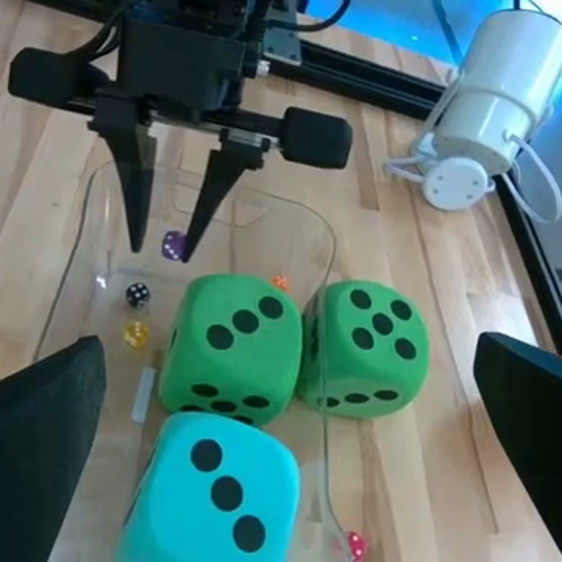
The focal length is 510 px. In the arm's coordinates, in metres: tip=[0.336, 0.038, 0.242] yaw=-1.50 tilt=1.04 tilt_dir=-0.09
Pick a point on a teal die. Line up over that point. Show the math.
Teal die: at (213, 514)
Spot straight below the gripper: (184, 535)
Error right in the picture: about 0.014 m
Error up in the picture: about 0.010 m
Picture right, in the arm's axes = (cos(yaw), sin(yaw)) = (cos(-1.50), sin(-1.50)) = (0.071, -0.997)
Picture up, in the arm's axes = (-sin(yaw), cos(yaw)) = (0.997, 0.071)
Move = error right * picture right + error up * picture up = 0.014 * (0.071, -0.997) + 0.010 * (0.997, 0.071) = (0.011, -0.013) m
Target = tip + move = (0.336, 0.038) + (0.011, -0.013) = (0.347, 0.025) m
Length of the move = sqrt(0.011^2 + (-0.013)^2) = 0.017 m
Already lined up (within 0.02 m)? 0.017 < 0.02, so yes
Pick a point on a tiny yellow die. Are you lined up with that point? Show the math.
Tiny yellow die: at (136, 330)
Spot straight below the gripper: (184, 535)
Error right in the picture: about -0.038 m
Error up in the picture: about 0.153 m
Picture right, in the arm's axes = (cos(yaw), sin(yaw)) = (cos(-1.50), sin(-1.50)) = (0.071, -0.997)
Picture up, in the arm's axes = (-sin(yaw), cos(yaw)) = (0.997, 0.071)
Move = error right * picture right + error up * picture up = -0.038 * (0.071, -0.997) + 0.153 * (0.997, 0.071) = (0.150, 0.049) m
Target = tip + move = (0.336, 0.038) + (0.150, 0.049) = (0.486, 0.087) m
Length of the move = sqrt(0.150^2 + 0.049^2) = 0.158 m
Lined up (within 0.02 m)? 0.158 >= 0.02, so no
